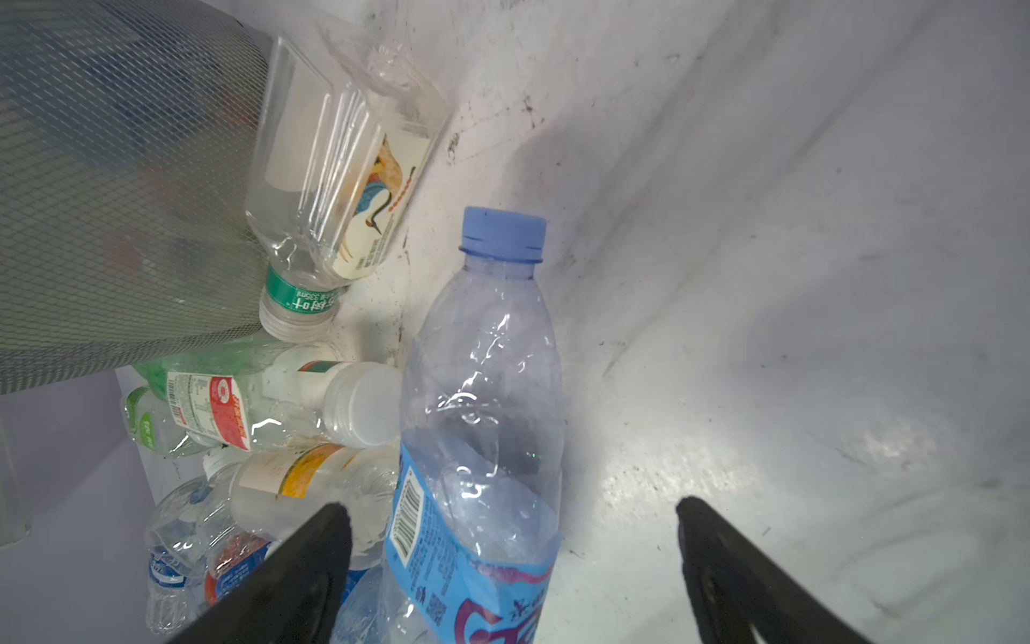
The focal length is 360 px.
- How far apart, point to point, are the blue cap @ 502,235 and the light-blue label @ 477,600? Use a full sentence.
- The vector from the blue cap @ 502,235 to the light-blue label @ 477,600 has a length of 0.124 metres.
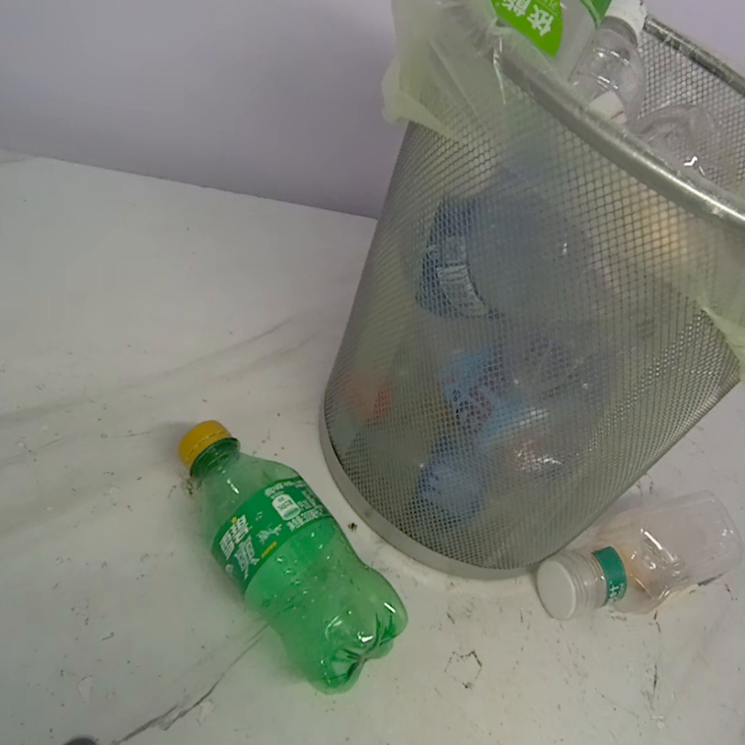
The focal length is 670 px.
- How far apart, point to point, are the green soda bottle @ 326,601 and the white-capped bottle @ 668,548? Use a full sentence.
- The vector from the green soda bottle @ 326,601 to the white-capped bottle @ 668,548 has a length of 0.252 metres.
